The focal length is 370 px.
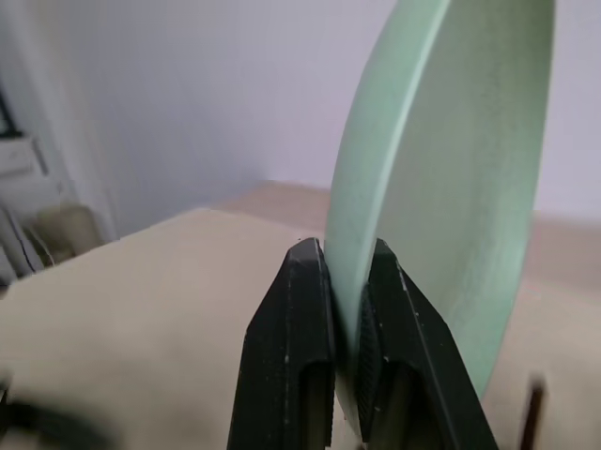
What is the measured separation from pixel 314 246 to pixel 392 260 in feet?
0.053

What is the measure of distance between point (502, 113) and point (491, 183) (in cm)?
3.3

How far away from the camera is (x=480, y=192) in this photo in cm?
17.8

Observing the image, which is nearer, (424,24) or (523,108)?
(424,24)

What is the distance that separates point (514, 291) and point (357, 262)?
16.0cm

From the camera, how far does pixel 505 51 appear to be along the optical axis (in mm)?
147

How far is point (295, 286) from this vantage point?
6.8 centimetres

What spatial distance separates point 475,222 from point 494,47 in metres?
0.080

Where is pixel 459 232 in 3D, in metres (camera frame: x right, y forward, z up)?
(0.077, 0.173, -0.003)

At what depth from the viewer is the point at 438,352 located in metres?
0.061

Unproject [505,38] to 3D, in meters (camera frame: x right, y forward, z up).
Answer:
(0.081, 0.141, 0.072)

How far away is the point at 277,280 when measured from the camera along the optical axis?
0.072 metres

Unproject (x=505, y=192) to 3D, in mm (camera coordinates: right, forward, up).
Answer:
(106, 186, 16)

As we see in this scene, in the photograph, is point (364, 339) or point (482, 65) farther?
point (482, 65)

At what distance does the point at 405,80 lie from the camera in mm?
63

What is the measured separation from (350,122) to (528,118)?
0.487 ft

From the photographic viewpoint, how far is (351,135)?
0.230 feet

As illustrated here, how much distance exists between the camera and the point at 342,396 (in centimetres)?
7.3

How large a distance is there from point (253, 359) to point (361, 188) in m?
0.035

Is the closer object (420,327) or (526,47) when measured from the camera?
(420,327)

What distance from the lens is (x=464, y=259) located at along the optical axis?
18.1 centimetres
